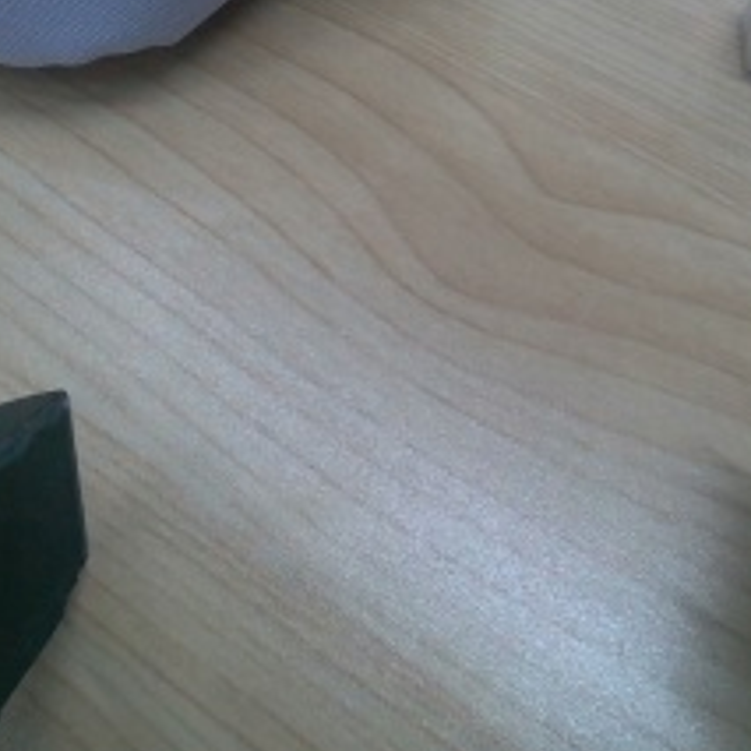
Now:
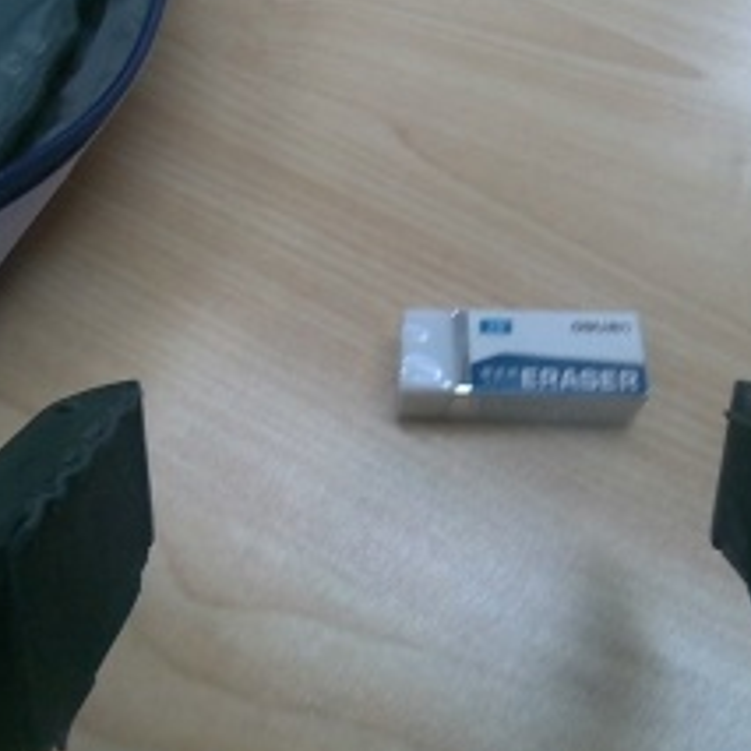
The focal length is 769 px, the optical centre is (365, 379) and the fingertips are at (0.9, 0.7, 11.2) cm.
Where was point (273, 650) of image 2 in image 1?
[640, 246]
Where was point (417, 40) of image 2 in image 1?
out of view
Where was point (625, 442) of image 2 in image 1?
out of view
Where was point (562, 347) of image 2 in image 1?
out of view
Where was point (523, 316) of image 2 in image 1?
out of view
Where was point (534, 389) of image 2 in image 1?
out of view
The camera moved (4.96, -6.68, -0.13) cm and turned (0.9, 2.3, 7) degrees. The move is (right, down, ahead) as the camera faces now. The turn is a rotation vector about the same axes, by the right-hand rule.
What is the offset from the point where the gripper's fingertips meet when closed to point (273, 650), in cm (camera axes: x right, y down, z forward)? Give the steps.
In image 1: (640, 246)
Lens distortion: small
With the camera's turn undone = (640, 246) rotated by (-0.9, -2.3, -7) degrees = (588, 230)
Parallax in y = 230 - 650 = -420 px
Pixels from centre = 230 - 379 = -149 px
Depth = (focal length * move down - pixels from centre * move ahead) / parallax = (769 * (-6.68) - (-149) * (-0.13)) / (-420) = (-5136.92 - 19.37) / (-420) = -5156.29 / (-420) = 12.3 cm
Right of the camera = (x - centre x) * depth / focal length = (273 - 365) * 12.3 / 769 = -1.5 cm
Down from the camera = (y - centre y) * depth / focal length = (650 - 379) * 12.3 / 769 = 4.3 cm
From the fingertips = (right, down, depth) - fingertips = (-1.5, 4.3, 12.3) - (0.9, 0.7, 11.2) = (-2.4, 3.6, 1.1) cm
If I closed now, would that point be between the fingertips? no
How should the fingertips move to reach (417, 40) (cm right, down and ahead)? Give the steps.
In image 1: out of view, so can't triangulate
Depth by eye: about 19.0 cm
Right of the camera = (x - centre x) * depth / focal length = (417 - 365) * 19.0 / 769 = 1.3 cm
Down from the camera = (y - centre y) * depth / focal length = (40 - 379) * 19.0 / 769 = -8.4 cm
From the fingertips = (right, down, depth) - fingertips = (1.3, -8.4, 19.0) - (0.9, 0.7, 11.2) = (0.4, -9.1, 7.8) cm
If I closed now, would that point be between the fingertips? no
